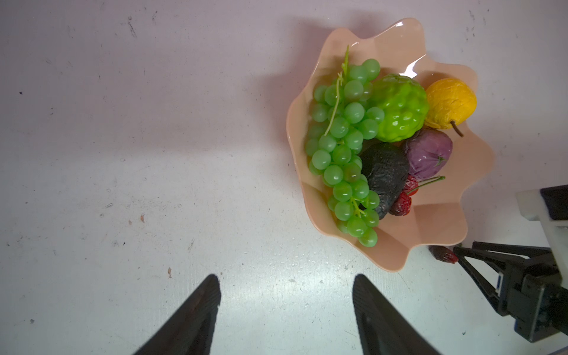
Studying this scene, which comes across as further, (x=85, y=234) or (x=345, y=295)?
(x=345, y=295)

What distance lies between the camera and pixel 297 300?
0.830 feet

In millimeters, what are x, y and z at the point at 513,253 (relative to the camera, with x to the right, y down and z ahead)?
(300, 97, 260)

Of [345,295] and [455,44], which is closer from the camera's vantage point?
[345,295]

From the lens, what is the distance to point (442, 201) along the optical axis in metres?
0.250

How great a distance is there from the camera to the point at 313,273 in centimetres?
25.8

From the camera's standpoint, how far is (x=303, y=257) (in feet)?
0.840

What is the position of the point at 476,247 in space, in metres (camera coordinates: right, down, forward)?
(0.283, 0.101, 0.293)

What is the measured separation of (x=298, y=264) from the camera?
0.255 m

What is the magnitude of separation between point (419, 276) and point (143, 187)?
1.255 feet

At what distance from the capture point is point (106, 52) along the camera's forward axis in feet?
0.707

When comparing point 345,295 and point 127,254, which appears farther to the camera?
point 345,295

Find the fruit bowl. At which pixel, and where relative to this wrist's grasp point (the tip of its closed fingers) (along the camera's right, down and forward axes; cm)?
(436, 221), offset (18.5, 0.3, 14.7)

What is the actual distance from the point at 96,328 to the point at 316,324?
9.65 inches

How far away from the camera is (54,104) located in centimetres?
20.5

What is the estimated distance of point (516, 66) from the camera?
34.4 cm

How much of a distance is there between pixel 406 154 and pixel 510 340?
366 millimetres

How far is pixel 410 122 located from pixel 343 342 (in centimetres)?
27.1
